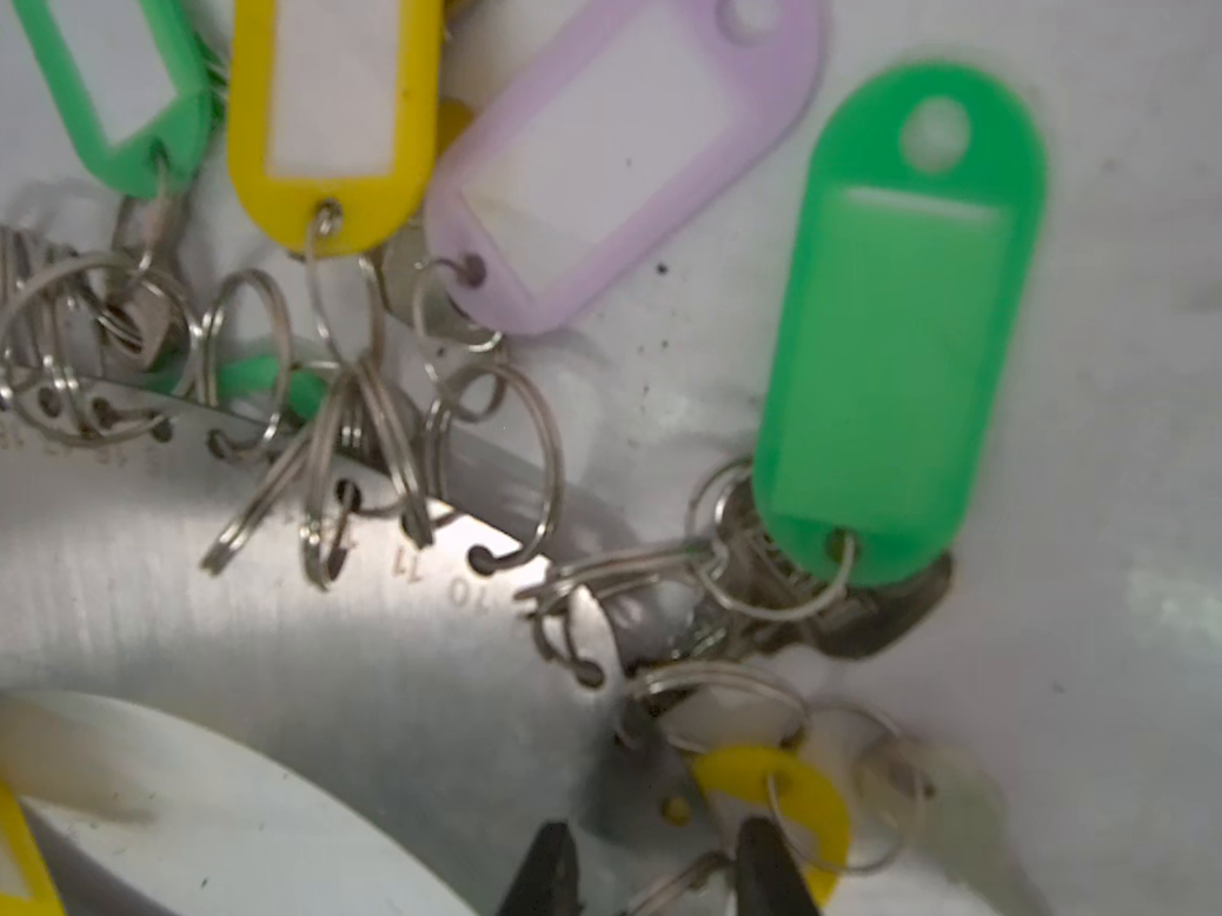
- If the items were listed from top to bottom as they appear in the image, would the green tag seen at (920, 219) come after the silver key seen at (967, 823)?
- no
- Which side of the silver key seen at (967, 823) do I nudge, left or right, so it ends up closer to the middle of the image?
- right
